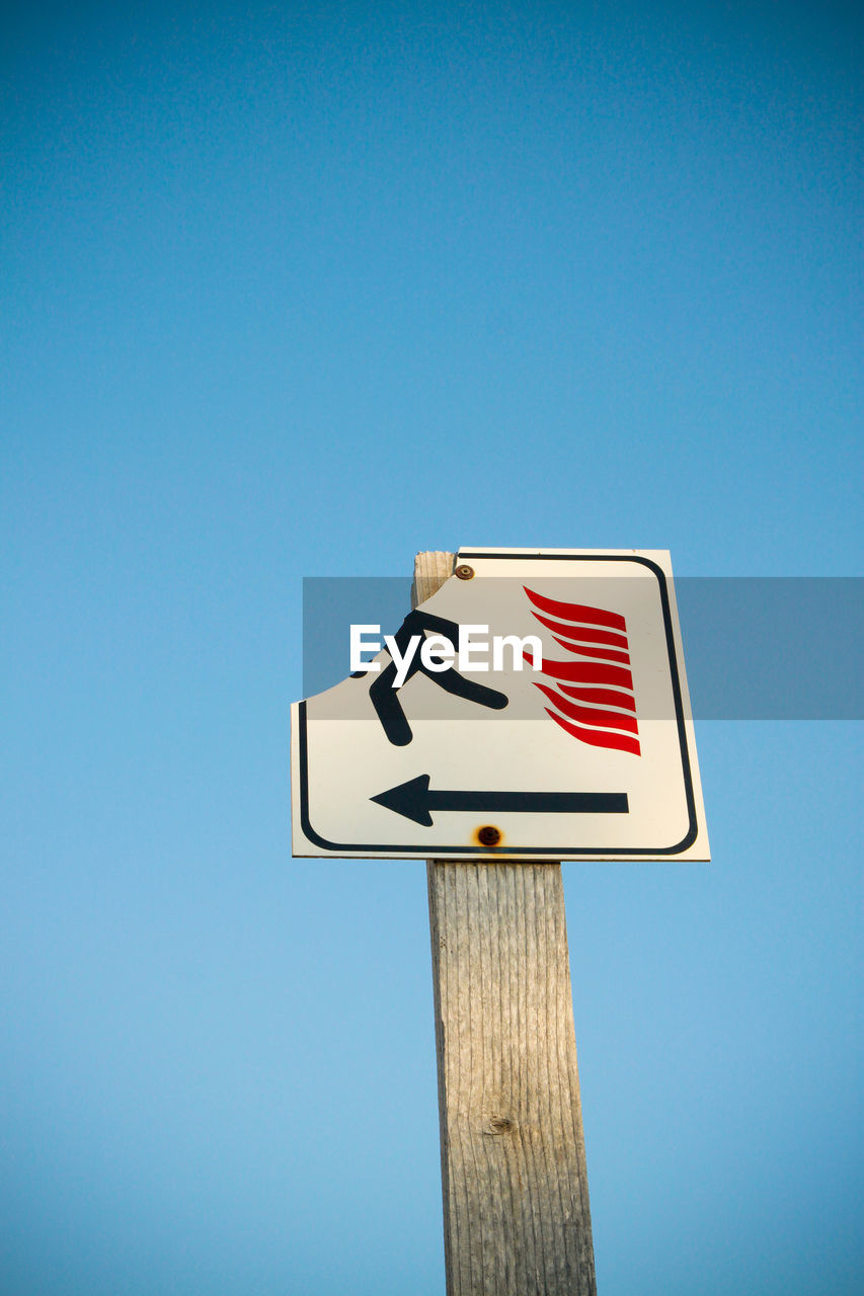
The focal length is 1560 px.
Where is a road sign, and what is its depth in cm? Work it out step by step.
Location: (509, 720)
Opposite edges: (292, 782), (682, 669)
Span in the image = sqrt((682 - 292)**2 + (782 - 669)**2) = 406 px
Actual span ~ 29.0 cm
Distance from the camera = focal length * actual span / span in the image = 1560 * 29.0 / 406 = 111.4 cm
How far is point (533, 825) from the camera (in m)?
1.086
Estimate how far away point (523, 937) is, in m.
1.057
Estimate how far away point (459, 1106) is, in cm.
100.8
